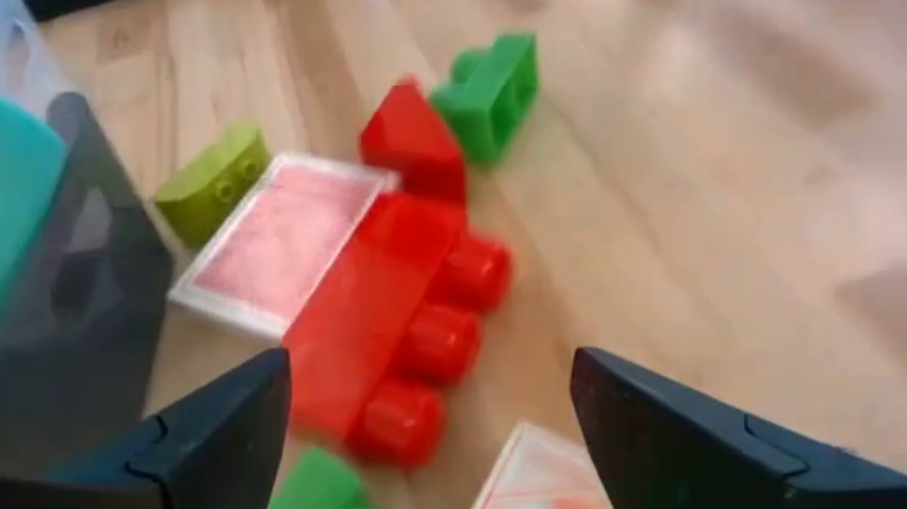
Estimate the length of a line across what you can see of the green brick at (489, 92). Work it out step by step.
Actual span ~ 4.4 cm
Endpoints: (450, 71), (527, 112)
Apparent span = sqrt((527 - 450)**2 + (112 - 71)**2) = 87 px
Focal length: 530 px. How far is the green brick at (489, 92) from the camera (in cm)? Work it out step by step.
Distance from the camera = focal length * actual span / apparent span = 530 * 4.4 / 87 = 26.8 cm
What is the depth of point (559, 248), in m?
0.224
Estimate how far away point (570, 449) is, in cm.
16.1
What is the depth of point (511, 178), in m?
0.253
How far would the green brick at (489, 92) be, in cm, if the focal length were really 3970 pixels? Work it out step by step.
Distance from the camera = focal length * actual span / apparent span = 3970 * 4.4 / 87 = 200.8 cm
